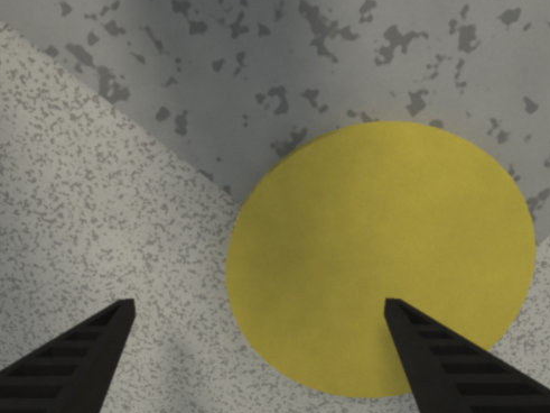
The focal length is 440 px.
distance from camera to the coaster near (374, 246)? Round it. Roughly 12 cm.
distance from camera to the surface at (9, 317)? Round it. Roughly 13 cm.
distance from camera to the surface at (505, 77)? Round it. Roughly 11 cm.
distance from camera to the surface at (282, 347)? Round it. Roughly 13 cm.
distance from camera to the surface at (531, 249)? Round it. Roughly 12 cm.
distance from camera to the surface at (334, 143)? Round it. Roughly 11 cm.
